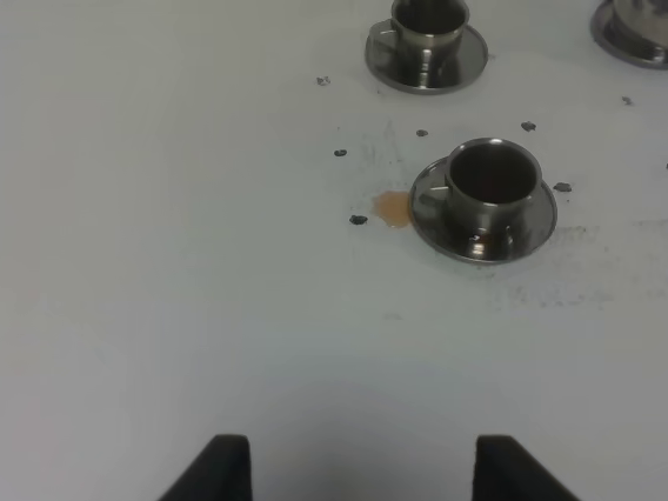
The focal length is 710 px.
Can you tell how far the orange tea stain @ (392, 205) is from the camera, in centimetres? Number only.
46.4
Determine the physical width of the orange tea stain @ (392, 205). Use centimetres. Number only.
2.3
